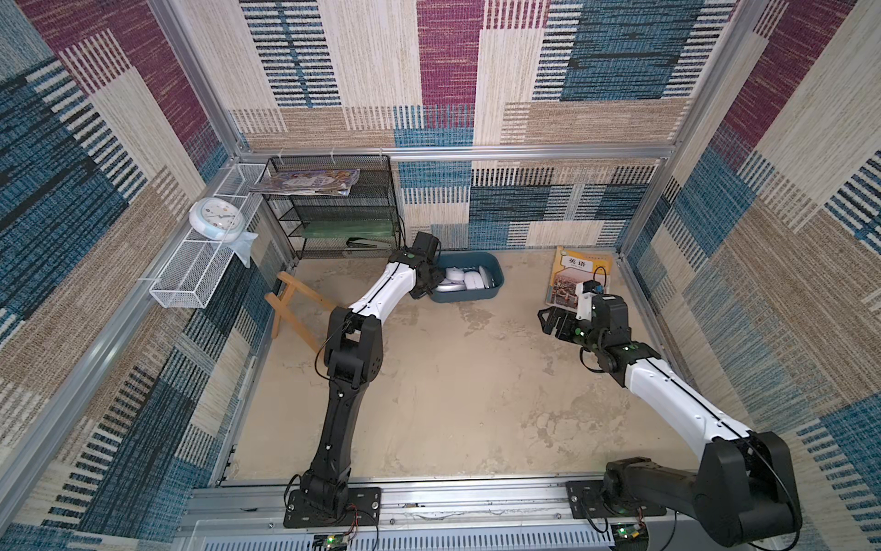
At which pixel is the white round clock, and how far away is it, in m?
(218, 218), 0.762 m
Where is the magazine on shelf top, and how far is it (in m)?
(306, 179), 0.918 m
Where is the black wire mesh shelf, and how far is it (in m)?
(363, 223), 1.138 m
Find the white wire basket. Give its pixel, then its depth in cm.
(222, 217), 76.7 cm
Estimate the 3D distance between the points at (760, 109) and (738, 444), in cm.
69.0
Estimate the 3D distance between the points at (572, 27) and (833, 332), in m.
0.76
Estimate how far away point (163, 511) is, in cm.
69.8
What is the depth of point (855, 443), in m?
0.57
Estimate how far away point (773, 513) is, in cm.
41.3
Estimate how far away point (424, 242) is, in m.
0.84
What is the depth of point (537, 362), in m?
0.96
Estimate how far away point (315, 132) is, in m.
0.91
